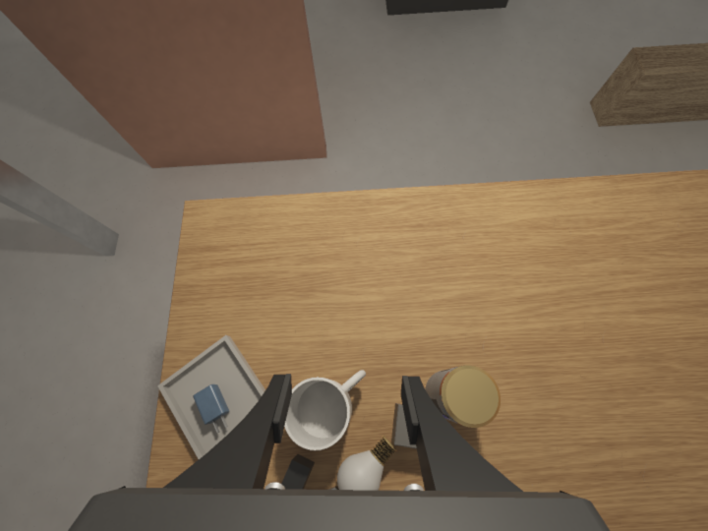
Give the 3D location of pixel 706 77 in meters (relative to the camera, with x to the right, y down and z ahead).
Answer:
(1.482, -0.791, 1.430)

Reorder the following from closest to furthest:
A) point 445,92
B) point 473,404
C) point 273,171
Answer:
1. point 473,404
2. point 273,171
3. point 445,92

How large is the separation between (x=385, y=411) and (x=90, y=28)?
1.366 metres

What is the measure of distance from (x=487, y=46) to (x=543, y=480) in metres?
2.134

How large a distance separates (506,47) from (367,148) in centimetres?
102.5

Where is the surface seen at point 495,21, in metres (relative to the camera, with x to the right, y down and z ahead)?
(0.812, -1.406, 1.957)

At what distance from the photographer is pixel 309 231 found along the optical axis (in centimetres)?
59.1

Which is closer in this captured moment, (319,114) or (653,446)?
(653,446)

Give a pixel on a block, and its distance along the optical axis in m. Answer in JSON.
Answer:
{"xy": [297, 473], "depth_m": 0.430}

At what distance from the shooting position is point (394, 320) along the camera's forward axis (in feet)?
1.753

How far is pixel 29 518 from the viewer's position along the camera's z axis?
1.187 metres

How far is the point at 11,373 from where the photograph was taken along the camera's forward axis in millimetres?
1357

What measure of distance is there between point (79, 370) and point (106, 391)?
0.155m

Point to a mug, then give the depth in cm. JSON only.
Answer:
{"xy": [320, 411], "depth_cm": 48.8}

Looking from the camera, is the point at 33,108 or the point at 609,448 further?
the point at 33,108

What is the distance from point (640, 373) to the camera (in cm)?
49.8

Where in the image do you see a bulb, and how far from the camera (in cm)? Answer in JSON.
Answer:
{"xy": [365, 467], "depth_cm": 42.4}

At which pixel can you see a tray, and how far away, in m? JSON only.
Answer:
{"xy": [231, 384], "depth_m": 0.505}

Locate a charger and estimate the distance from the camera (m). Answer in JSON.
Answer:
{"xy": [211, 405], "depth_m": 0.472}

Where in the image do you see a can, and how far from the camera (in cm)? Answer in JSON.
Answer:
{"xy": [465, 395], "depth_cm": 38.1}

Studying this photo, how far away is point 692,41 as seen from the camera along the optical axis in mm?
1860

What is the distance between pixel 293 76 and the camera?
4.014 feet

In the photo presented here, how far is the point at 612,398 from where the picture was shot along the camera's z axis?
487mm
